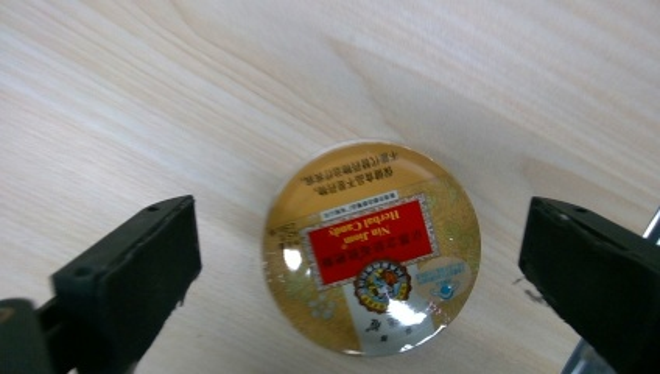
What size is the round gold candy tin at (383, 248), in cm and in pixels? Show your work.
True size ≈ 6.9 cm
Edges: (263, 248), (480, 248)
Size in pixels = 480 - 263 = 217 px
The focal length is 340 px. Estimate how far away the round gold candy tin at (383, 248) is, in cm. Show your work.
Depth = focal length * true size / size in pixels = 340 * 6.9 / 217 = 10.8 cm
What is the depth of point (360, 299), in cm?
10.8
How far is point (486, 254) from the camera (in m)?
0.132
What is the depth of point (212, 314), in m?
0.131
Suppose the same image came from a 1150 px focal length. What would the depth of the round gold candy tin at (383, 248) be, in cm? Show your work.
Depth = focal length * true size / size in pixels = 1150 * 6.9 / 217 = 36.6 cm
